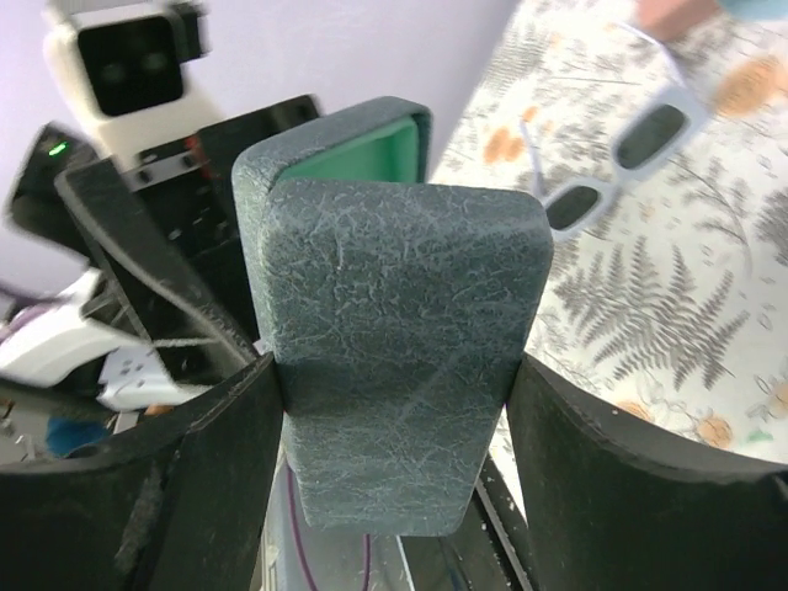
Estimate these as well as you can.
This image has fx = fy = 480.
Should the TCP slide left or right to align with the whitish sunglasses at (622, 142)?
right

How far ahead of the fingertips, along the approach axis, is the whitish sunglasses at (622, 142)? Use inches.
around 8.9 inches

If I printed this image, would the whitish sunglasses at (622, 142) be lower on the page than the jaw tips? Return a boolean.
false

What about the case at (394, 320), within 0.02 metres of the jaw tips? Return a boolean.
false

